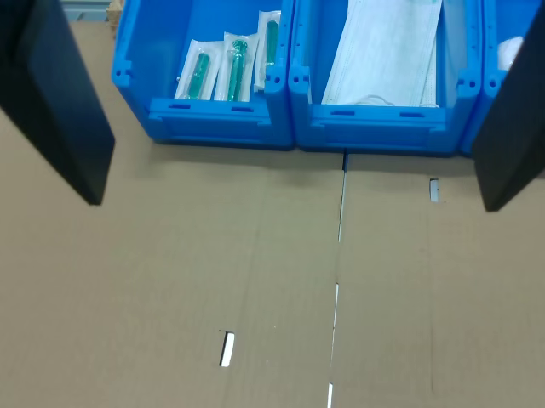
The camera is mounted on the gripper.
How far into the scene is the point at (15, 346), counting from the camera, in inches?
About 16.6 in.
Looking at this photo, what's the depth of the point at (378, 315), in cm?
About 41.4 cm from the camera.
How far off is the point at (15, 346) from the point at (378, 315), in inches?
It's about 11.3 in.
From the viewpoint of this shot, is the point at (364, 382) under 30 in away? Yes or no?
Yes
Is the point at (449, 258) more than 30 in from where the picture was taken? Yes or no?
No
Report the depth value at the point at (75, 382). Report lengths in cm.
Maybe 40.1 cm.
